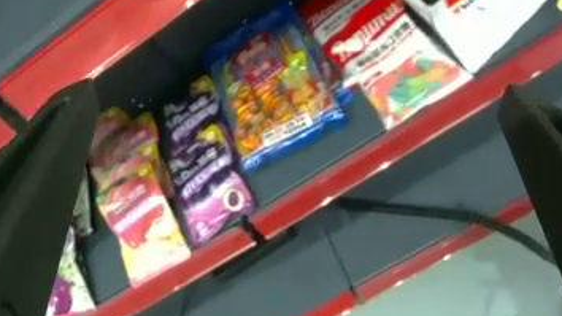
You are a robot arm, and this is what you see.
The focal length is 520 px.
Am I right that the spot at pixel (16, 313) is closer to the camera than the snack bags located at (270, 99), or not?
yes
